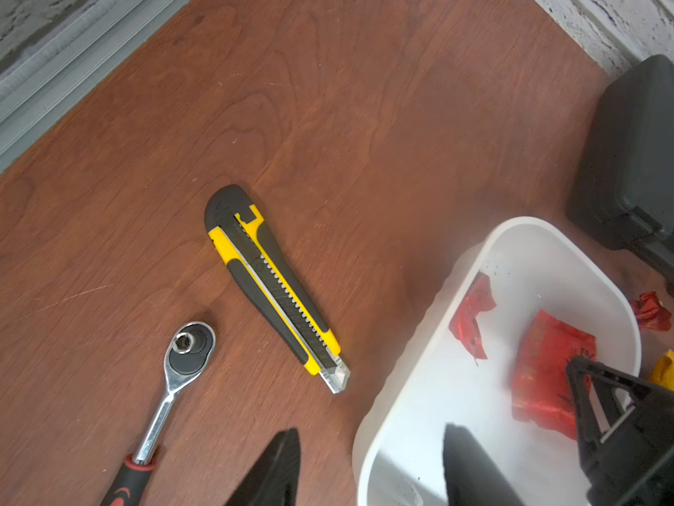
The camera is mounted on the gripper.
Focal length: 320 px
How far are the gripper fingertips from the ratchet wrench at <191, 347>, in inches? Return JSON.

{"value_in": 6.0}

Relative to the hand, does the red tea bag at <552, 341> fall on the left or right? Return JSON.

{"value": "right"}

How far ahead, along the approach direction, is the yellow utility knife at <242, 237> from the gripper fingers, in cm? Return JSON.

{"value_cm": 15.3}

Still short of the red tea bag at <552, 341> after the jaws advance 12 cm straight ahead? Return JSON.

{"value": true}

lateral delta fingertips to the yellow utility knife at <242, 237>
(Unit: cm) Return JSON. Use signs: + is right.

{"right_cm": -9.7}

